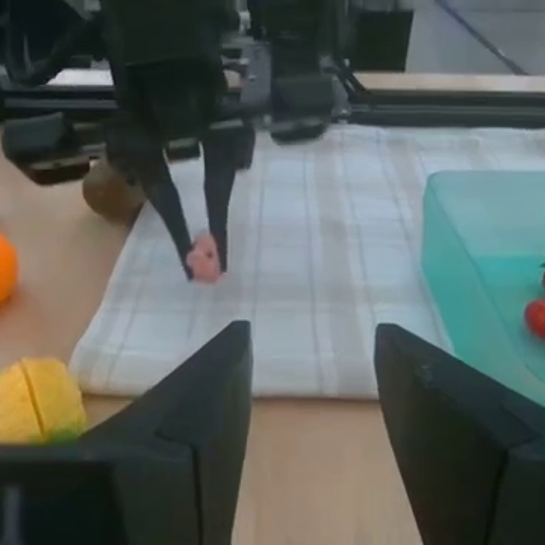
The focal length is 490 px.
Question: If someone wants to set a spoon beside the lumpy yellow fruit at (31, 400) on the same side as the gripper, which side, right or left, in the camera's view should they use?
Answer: Right

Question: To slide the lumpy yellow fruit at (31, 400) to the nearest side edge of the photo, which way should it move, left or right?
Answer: Left

